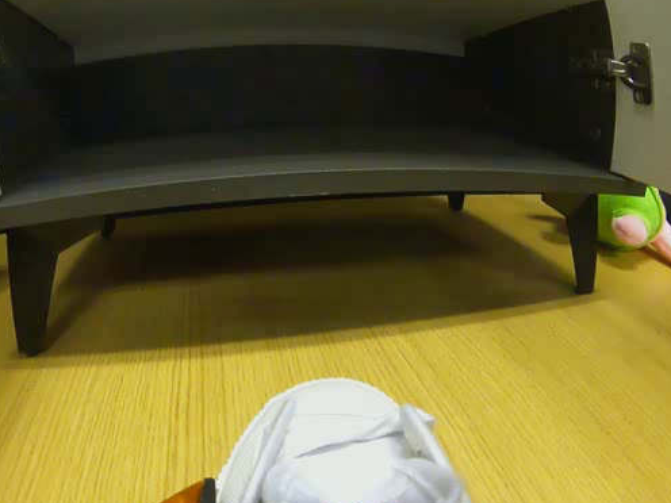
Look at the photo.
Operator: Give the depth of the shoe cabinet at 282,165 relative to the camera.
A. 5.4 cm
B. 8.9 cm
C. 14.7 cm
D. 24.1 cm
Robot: D
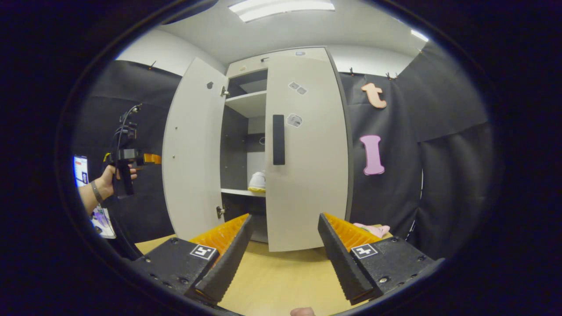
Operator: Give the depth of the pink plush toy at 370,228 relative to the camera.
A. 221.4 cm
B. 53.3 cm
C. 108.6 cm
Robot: B
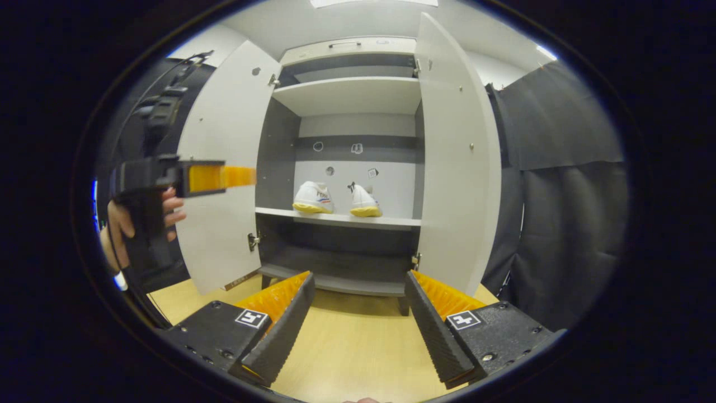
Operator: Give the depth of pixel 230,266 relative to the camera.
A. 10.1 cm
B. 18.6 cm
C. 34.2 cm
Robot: C
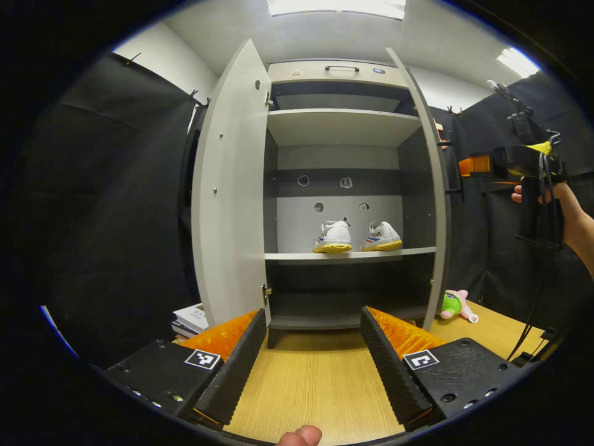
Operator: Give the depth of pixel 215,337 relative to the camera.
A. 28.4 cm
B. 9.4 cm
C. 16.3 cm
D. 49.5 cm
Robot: B
